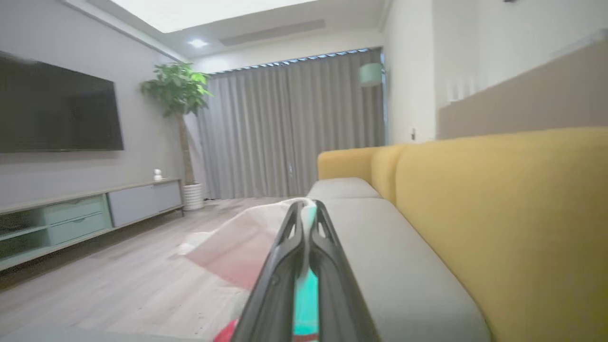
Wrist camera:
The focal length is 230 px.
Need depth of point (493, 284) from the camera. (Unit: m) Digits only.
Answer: 0.47
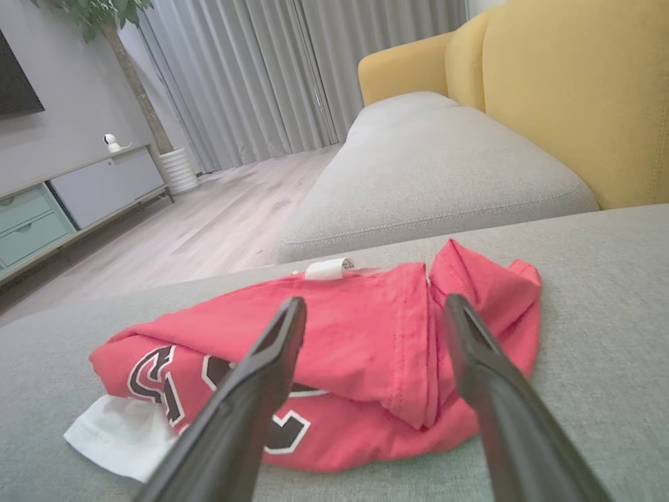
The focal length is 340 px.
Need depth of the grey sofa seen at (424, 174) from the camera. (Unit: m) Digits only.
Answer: 0.63
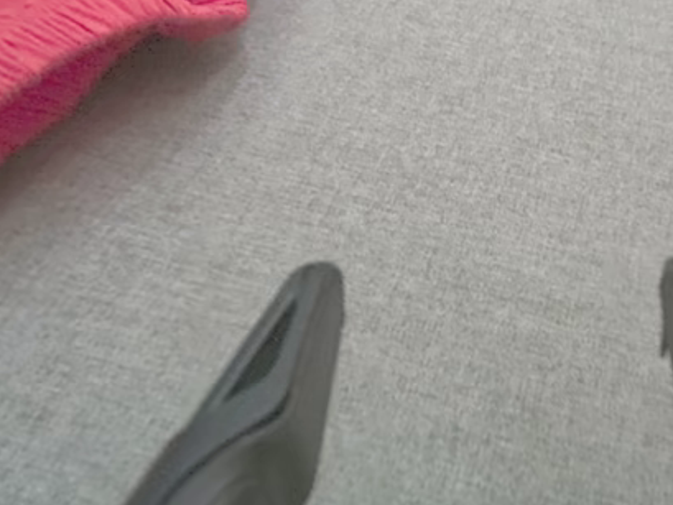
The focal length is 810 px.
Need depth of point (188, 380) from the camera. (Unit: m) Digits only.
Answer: 0.17
